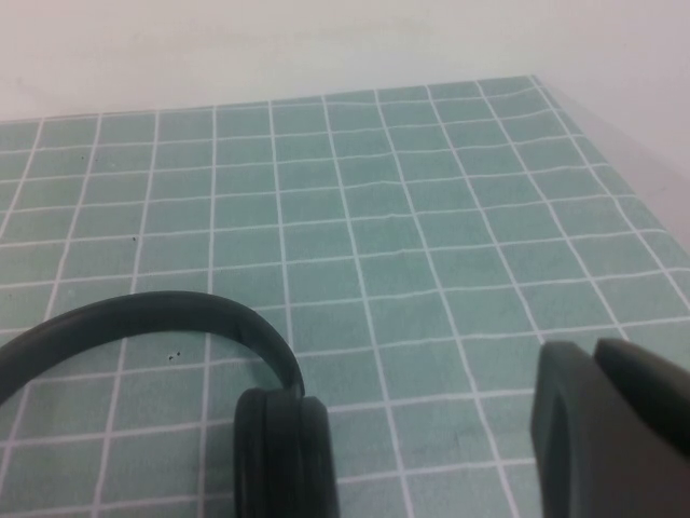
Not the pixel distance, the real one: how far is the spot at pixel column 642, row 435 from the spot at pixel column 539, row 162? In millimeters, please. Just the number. 437
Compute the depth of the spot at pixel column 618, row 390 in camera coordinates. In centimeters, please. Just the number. 9
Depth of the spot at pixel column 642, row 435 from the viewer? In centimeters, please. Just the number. 8
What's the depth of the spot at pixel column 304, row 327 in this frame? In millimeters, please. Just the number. 364
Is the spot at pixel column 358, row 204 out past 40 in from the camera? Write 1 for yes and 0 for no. 0
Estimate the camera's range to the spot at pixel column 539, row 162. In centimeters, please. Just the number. 49
